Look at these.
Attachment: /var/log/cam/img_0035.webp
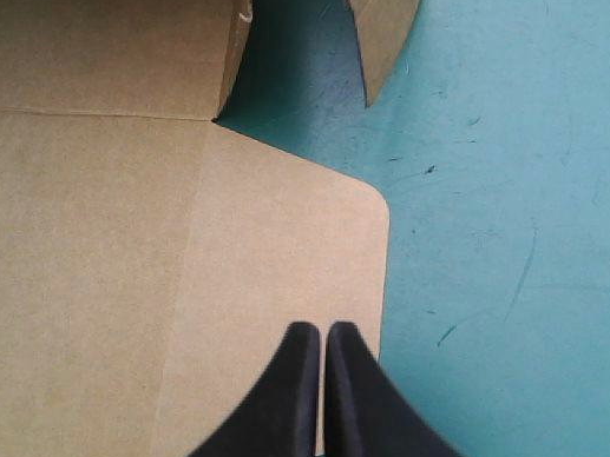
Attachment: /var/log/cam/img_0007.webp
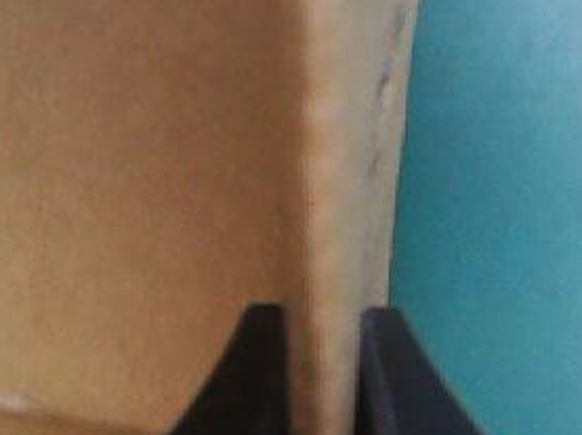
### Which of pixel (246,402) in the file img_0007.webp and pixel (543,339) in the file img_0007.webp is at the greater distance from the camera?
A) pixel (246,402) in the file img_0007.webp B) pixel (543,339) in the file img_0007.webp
B

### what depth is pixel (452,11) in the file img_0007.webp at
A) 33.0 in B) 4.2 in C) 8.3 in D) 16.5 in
C

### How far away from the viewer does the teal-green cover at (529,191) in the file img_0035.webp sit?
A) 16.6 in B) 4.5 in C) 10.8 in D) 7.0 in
C

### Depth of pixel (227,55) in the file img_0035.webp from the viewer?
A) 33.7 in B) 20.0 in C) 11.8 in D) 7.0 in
C

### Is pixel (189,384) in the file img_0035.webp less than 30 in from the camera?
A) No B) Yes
B

